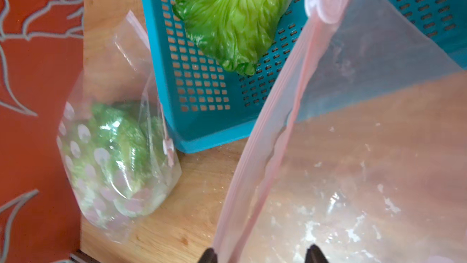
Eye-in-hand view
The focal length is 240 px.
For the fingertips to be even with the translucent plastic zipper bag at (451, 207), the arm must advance 11.5 centimetres.
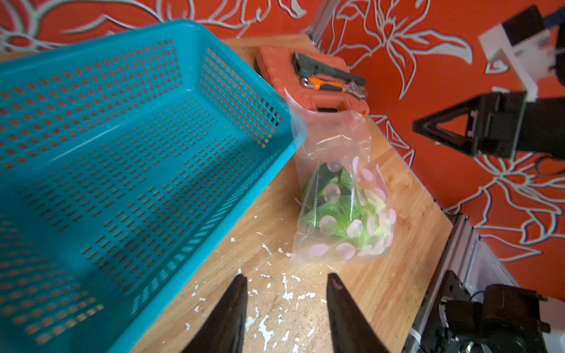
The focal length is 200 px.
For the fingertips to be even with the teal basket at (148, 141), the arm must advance 23.5 centimetres.
